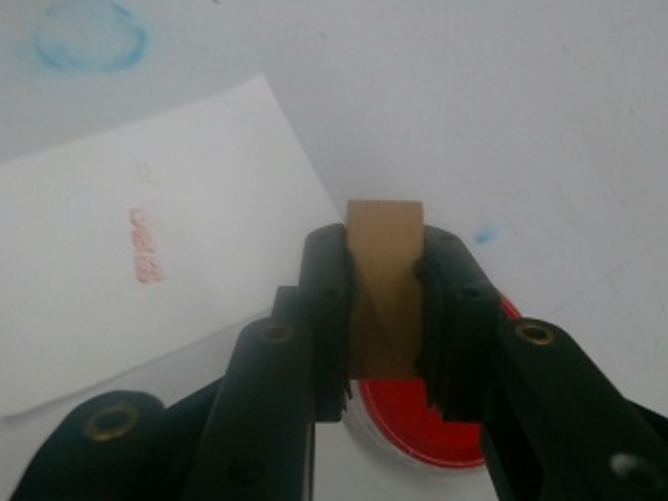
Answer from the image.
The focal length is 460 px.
Prompt: Can you estimate how far the white paper sheet at pixel column 109, row 259 is from the brown wooden stamp at pixel column 383, row 282? Tell me briefly.
Response: 5 in

Prompt: Please tell me the depth of point column 643, row 243 as seen from the camera. Tell me briefly.
Response: It's about 9 in away.

Prompt: What depth would a depth sensor at the camera report for the brown wooden stamp at pixel column 383, row 282? Tell me briefly.
Response: Around 4 in.

Prompt: whats closer to the camera point column 581, row 142 or the white paper sheet at pixel column 109, row 259
Tell me briefly.
Response: That would be the white paper sheet at pixel column 109, row 259.

Prompt: depth of point column 401, row 337
Tell me briefly.
Response: Its depth is about 4 in.

Prompt: Estimate how far from the lens point column 157, row 46 is. Tell me briefly.
Response: 9 in from the camera.

Prompt: From this vantage point, how far off is point column 401, row 34? Tell me briefly.
Response: Close to 10 in.

Prompt: Please report the distance between the lens and point column 376, row 343. Tell me briefly.
Response: 4 in or so.

